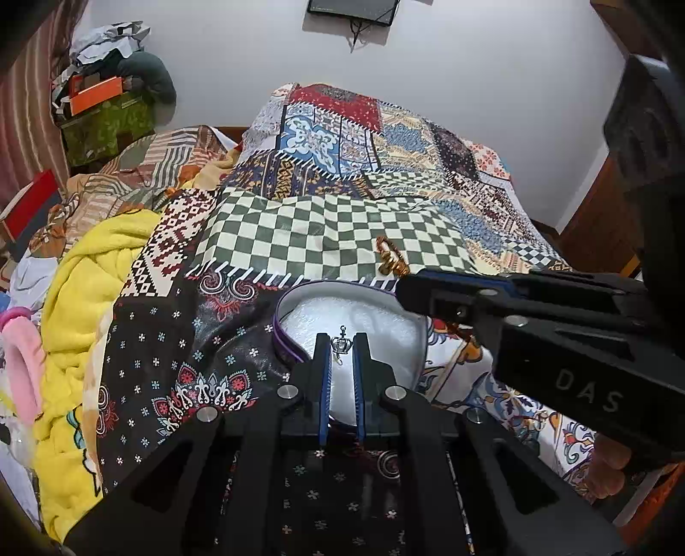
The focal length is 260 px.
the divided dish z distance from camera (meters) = No divided dish visible
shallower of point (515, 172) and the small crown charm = small crown charm
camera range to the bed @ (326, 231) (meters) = 0.233
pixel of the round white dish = (296, 302)
